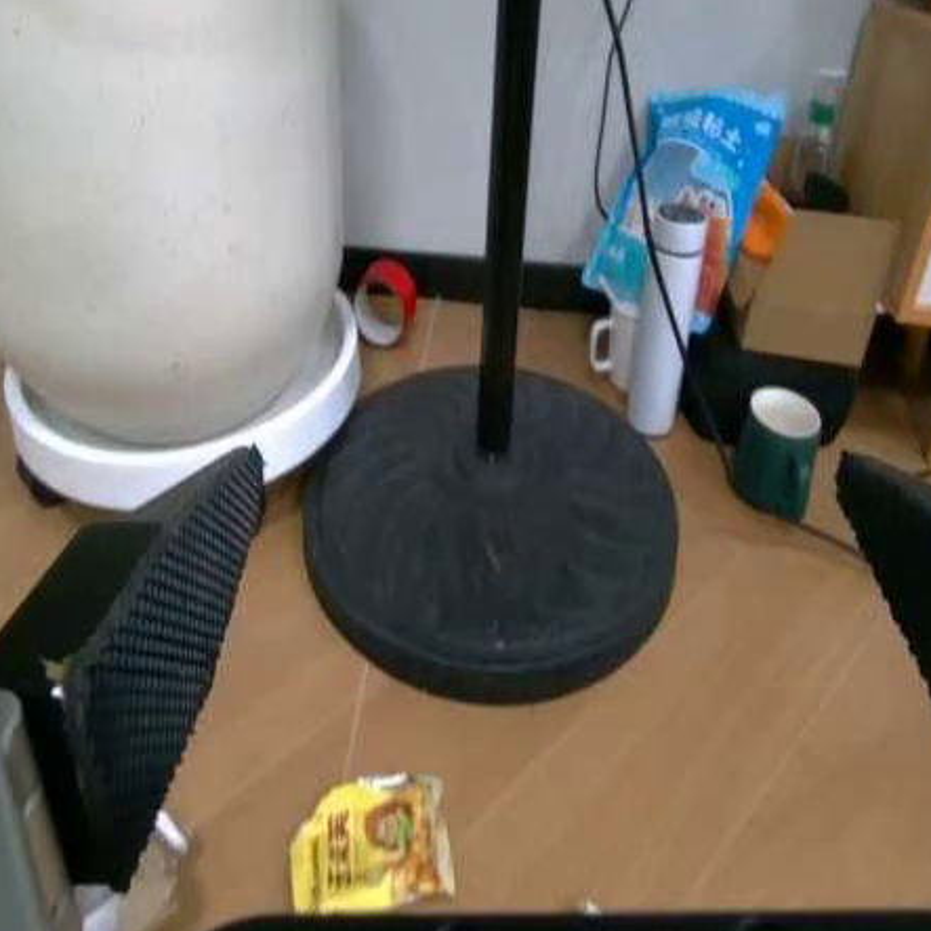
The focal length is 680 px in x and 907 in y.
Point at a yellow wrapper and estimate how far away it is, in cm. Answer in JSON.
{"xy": [373, 841], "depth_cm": 54.2}
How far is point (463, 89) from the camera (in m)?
1.03
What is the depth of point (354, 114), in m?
1.06
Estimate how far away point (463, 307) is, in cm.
114.3
